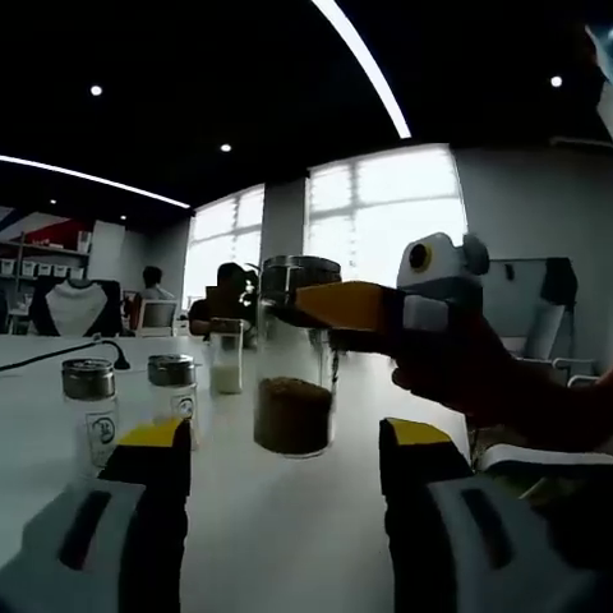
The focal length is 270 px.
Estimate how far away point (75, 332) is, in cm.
86.2
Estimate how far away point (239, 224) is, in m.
3.580
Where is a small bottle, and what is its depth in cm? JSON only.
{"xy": [90, 390], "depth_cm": 13.8}
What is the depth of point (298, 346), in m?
0.148
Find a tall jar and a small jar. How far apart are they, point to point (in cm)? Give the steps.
Tall jar: at (296, 356), depth ≈ 14.7 cm
Small jar: at (225, 331), depth ≈ 40.7 cm
Difference across the image ≈ 10.2 cm
Depth difference = 40.7 - 14.7 = 26.0 cm
Total distance = sqrt(difference across the image^2 + depth difference^2) = sqrt(10.2^2 + 26.0^2) = 27.9 cm
